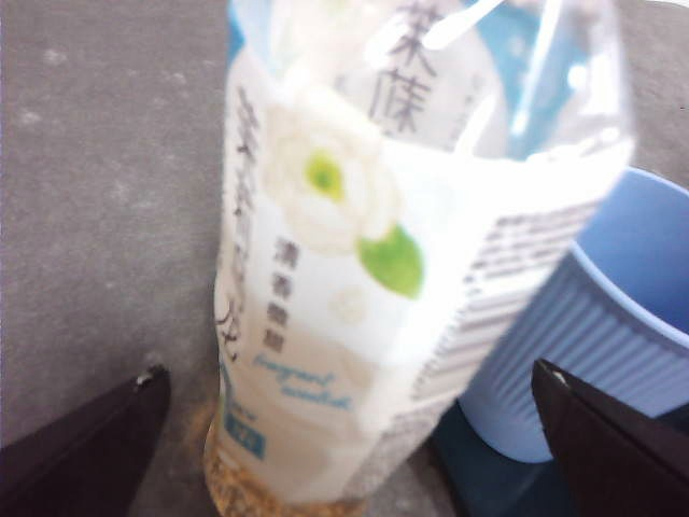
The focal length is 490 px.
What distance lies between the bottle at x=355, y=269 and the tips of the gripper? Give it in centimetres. 6.1 cm
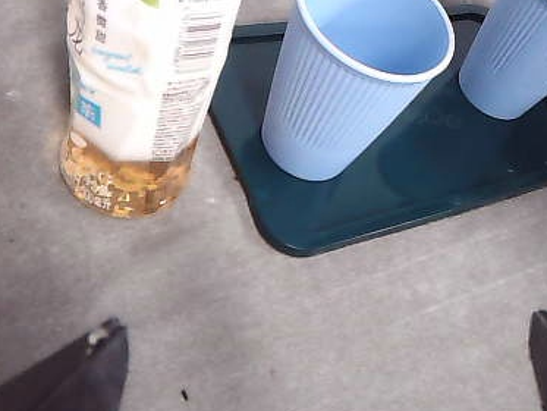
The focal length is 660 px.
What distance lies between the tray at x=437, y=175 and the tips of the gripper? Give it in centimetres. 31.4 cm
